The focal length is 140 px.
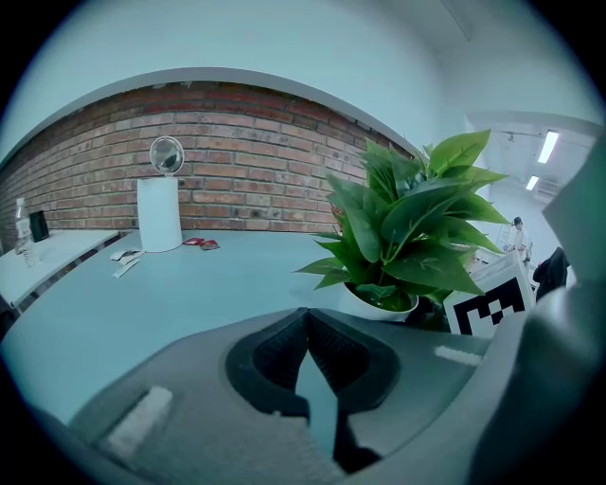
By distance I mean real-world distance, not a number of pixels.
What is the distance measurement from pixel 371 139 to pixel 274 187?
65.5 cm

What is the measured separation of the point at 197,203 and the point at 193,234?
5.43 inches

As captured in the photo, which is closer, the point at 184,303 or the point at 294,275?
the point at 184,303

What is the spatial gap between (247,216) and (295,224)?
0.235m

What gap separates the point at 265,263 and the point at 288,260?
7.0 centimetres

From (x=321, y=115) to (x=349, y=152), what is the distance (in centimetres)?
24.4

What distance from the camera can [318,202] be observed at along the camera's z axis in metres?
0.716

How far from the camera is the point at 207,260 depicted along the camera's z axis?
1.105 feet

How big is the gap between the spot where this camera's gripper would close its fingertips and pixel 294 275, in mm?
236

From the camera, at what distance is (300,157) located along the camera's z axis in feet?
2.002

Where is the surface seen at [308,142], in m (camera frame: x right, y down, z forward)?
(0.019, -0.465, 0.598)

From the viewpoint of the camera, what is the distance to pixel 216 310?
19.9 centimetres

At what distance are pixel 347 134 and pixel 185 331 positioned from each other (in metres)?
0.947

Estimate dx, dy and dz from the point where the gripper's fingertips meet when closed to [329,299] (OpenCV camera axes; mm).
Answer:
(43, 65, 161)

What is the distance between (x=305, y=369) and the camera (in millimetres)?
138

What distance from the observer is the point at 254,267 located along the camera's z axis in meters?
0.344

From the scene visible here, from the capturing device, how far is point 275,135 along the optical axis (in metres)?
0.538

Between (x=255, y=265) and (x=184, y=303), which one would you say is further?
(x=255, y=265)

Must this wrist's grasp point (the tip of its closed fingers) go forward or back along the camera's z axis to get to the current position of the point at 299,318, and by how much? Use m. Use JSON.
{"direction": "back", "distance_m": 0.019}

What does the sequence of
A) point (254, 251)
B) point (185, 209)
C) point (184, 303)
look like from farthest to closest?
1. point (185, 209)
2. point (254, 251)
3. point (184, 303)

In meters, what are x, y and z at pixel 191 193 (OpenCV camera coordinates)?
(-0.470, -0.197, 0.491)

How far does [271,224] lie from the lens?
26.13 inches

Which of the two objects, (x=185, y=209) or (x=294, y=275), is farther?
(x=185, y=209)

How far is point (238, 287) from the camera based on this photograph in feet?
0.867

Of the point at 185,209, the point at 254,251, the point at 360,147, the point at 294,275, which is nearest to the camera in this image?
the point at 294,275

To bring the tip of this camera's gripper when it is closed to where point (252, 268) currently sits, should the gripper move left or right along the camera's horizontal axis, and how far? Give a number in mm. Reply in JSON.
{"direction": "left", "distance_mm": 137}

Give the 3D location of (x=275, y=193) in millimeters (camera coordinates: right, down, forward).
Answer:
(-133, -215, 625)
